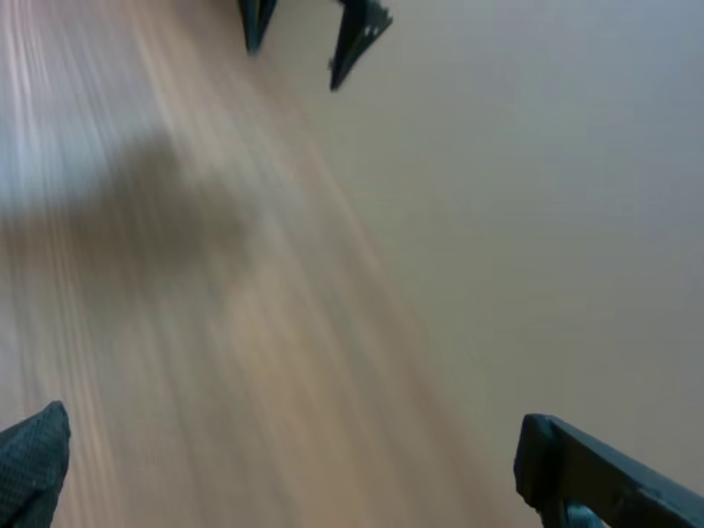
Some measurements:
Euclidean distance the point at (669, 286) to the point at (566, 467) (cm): 58
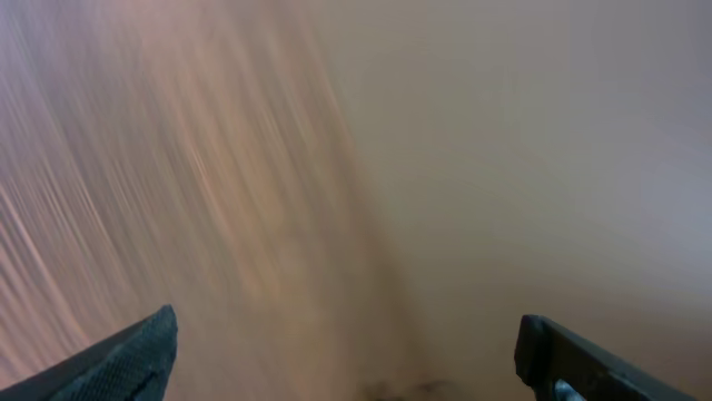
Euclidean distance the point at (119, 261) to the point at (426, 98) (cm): 49
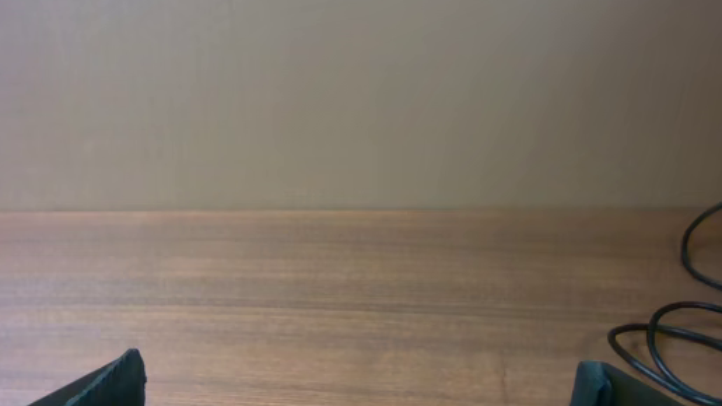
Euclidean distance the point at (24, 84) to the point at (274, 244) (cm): 41
